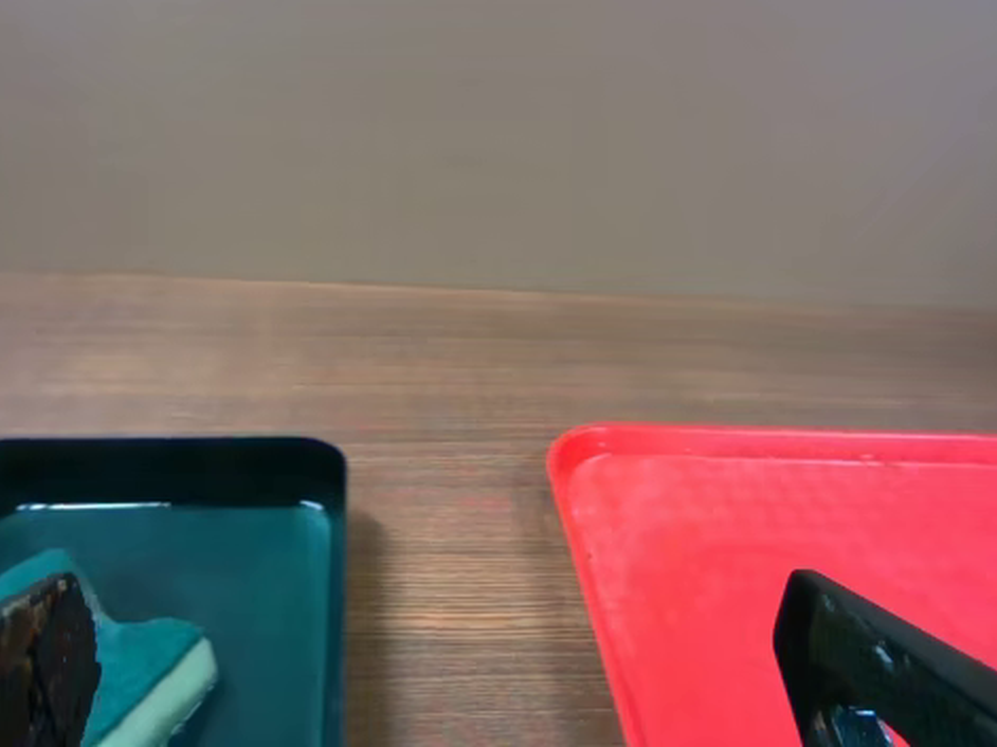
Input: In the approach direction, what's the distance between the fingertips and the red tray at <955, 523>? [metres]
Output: 0.231
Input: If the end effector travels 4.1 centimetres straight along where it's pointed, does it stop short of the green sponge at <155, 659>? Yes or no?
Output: Yes
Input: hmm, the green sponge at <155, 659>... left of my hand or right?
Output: left
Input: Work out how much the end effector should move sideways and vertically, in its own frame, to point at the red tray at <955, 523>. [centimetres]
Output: right: 28.8, then down: 17.2
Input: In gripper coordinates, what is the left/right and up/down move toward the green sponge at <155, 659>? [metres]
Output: left: 0.098, then down: 0.124
